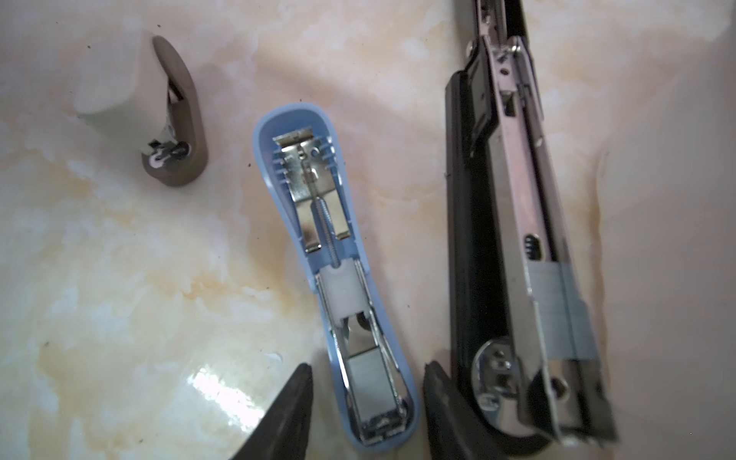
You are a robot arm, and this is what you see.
Question: Report the depth value at the spot at pixel [501, 293]. Use centimetres. Tell me briefly.
Answer: Looks like 9.6 cm.

Question: Where along the depth axis is the spot at pixel [111, 228], counting from the camera in centimetres? Tell me briefly.
Answer: Its depth is about 12.0 cm.

Question: is the camera less than 18 cm away from the spot at pixel [472, 381]
Yes or no?
Answer: Yes

Question: Which is at less depth: the spot at pixel [92, 27] or the spot at pixel [196, 285]? Tell me briefly.
Answer: The closer one is the spot at pixel [196, 285].

